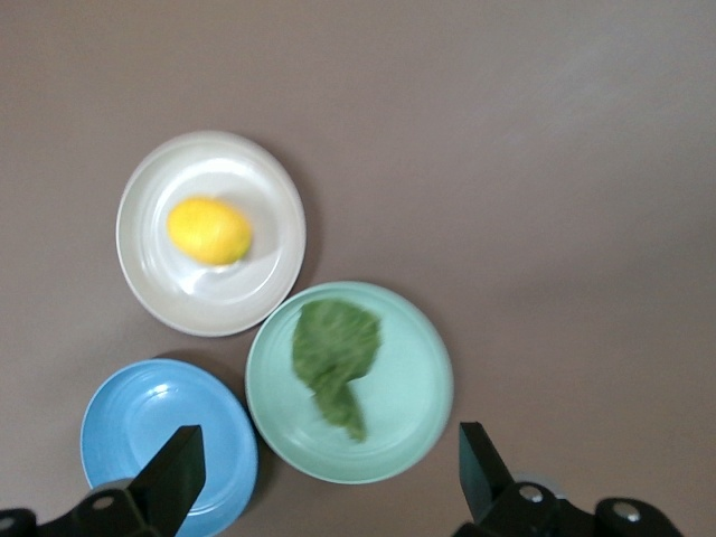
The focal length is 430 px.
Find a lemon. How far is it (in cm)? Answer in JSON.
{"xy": [213, 232], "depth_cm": 38.8}
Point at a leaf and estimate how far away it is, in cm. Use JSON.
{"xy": [337, 336], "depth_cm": 41.7}
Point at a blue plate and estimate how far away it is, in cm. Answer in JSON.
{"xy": [154, 396], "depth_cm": 45.9}
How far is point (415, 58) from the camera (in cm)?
40.8
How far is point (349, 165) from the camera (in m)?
0.421
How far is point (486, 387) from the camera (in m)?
0.418
